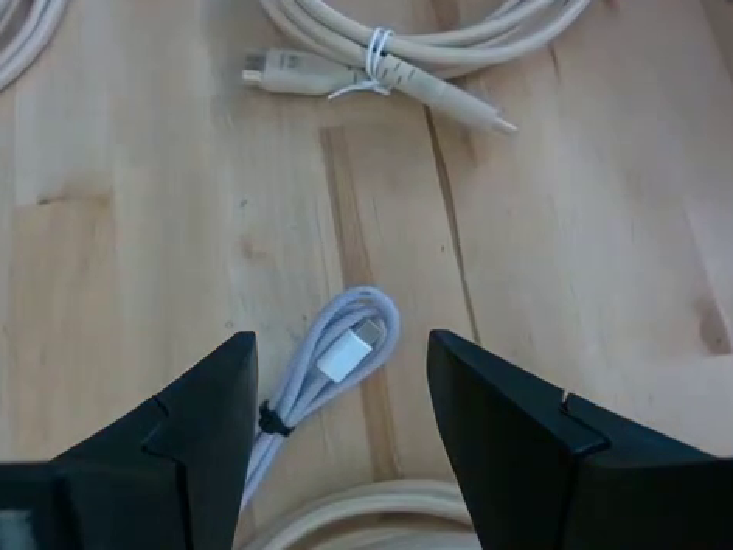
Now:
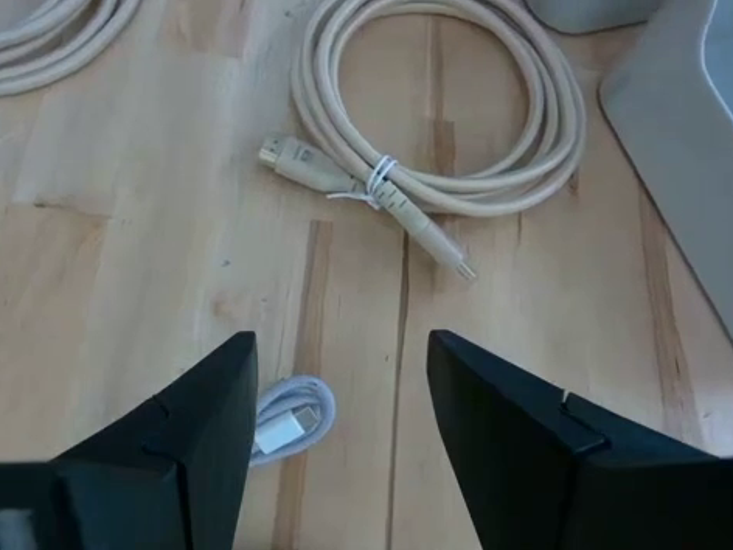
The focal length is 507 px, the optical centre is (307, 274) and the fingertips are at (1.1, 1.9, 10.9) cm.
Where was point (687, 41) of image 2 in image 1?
out of view
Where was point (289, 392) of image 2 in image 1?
[343, 310]
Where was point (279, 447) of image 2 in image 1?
[350, 372]
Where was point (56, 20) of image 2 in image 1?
[1, 6]
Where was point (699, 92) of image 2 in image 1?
out of view
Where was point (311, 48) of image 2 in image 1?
out of view
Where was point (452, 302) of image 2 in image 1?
[499, 166]
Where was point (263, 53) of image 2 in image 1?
out of view
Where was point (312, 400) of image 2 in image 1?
[371, 311]
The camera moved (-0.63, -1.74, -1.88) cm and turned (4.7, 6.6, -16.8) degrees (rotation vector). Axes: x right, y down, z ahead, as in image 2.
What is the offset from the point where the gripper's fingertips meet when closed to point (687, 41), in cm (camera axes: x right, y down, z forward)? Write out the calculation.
In image 1: out of view, so can't triangulate
Depth ≈ 20.8 cm
Right of the camera ≈ 15.8 cm
Down from the camera ≈ -9.7 cm
Offset = (right, down, depth) − fingertips = (15.8, -9.7, 20.8) − (1.1, 1.9, 10.9) = (14.7, -11.6, 9.9) cm
Is that point where the fingertips would close? no
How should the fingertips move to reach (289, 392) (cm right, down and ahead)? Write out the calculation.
In image 1: (343, 310)
Lens distortion: small
Without the rotation = (343, 310) rotated by (-4.7, -6.6, 16.8) degrees = (267, 352)
Parallax in y = 352 − 392 = -40 px
Pixels from centre = 352 − 274 = 78 px
Depth = (focal length × move down − pixels from centre × move ahead) ÷ parallax = (507 × (-1.74) − 78 × (-1.88)) ÷ (-40) = (-882.18 − (-146.64)) ÷ (-40) = -735.54 ÷ (-40) = 18.4 cm
Right of the camera = (x − centre x) × depth ÷ focal length = (289 − 307) × 18.4 ÷ 507 = -0.7 cm
Down from the camera = (y − centre y) × depth ÷ focal length = (392 − 274) × 18.4 ÷ 507 = 4.3 cm
Offset = (right, down, depth) − fingertips = (-0.7, 4.3, 18.4) − (1.1, 1.9, 10.9) = (-1.8, 2.4, 7.5) cm
Is that point where the fingertips would close? no
